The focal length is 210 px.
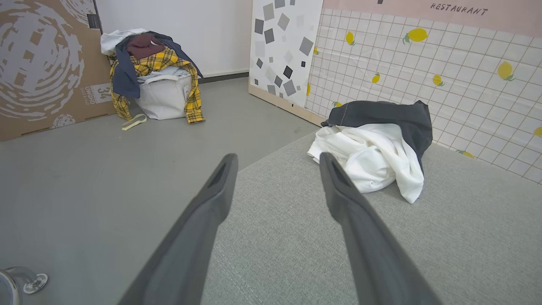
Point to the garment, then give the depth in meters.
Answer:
(372, 153), 0.283 meters

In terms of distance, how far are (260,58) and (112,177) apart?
108.3 centimetres

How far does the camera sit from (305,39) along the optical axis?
1121mm

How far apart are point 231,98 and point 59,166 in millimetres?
1044

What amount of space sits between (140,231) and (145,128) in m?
0.670

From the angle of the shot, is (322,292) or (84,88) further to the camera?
(84,88)

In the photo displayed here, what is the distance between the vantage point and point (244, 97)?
1588mm

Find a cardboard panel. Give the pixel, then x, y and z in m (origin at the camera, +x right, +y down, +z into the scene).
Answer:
[42,64], at (-1.047, -0.375, 0.909)

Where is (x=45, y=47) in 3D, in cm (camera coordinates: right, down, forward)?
(-101.2, -44.1, 88.6)

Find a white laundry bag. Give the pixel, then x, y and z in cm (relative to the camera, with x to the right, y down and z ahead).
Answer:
(163, 95), at (-56.5, -26.7, 111.3)

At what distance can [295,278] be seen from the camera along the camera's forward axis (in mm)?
202

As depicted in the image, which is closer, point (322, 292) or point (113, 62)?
point (322, 292)

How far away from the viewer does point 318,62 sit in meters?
1.116

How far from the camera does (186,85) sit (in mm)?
1158

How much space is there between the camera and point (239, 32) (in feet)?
5.724

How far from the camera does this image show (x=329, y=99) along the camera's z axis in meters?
1.141

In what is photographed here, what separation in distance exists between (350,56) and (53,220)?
4.300ft

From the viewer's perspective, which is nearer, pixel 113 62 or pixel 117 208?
pixel 117 208

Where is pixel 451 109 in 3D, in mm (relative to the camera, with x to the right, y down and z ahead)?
(700, -138, 775)

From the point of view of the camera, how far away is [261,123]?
1.266m
